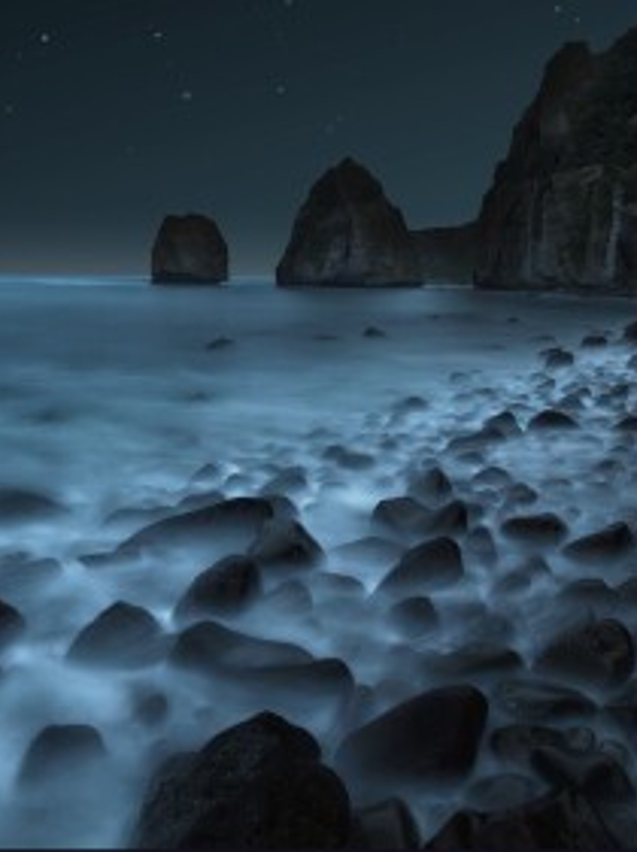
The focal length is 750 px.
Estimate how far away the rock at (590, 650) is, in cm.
274.8
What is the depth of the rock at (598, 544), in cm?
382.8
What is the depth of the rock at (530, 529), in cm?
410.5
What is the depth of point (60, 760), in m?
2.43
